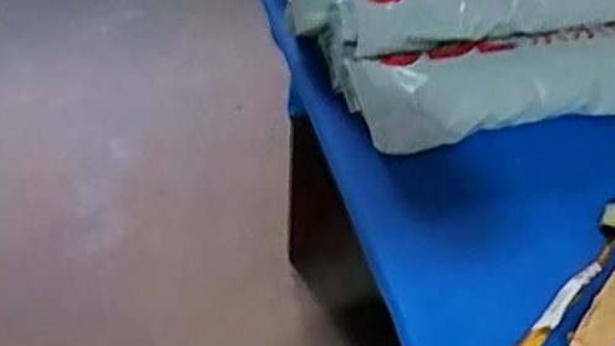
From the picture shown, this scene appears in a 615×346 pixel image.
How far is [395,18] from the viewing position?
0.53m

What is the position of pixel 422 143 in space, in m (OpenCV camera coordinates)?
(0.082, -0.021, 0.539)

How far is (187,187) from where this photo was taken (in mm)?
1551

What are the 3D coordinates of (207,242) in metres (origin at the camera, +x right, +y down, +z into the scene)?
(-0.169, 0.116, 1.271)

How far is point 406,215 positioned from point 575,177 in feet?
0.40

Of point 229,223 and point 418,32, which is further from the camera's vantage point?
point 229,223

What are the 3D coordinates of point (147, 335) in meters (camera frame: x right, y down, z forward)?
(-0.247, 0.251, 1.164)

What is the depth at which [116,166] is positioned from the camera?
4.914 feet

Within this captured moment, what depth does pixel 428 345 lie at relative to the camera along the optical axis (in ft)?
1.43

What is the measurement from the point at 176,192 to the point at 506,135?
3.557 ft

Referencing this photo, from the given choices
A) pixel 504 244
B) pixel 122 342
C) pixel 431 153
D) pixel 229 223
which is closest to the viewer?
pixel 504 244

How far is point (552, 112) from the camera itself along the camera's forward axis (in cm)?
55.4

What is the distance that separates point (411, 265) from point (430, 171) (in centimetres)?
8.7

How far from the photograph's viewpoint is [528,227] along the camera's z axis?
1.645 feet

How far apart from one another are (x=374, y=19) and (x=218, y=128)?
1001 millimetres

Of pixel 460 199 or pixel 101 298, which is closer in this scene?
pixel 460 199

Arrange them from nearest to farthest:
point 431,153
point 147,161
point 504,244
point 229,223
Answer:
point 504,244
point 431,153
point 229,223
point 147,161

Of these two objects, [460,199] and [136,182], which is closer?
[460,199]

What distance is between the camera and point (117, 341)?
1.16 m

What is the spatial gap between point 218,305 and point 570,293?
0.81m

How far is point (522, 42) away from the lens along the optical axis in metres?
0.55

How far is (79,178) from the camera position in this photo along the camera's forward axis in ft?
4.95

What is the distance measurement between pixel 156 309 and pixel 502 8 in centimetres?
82.3
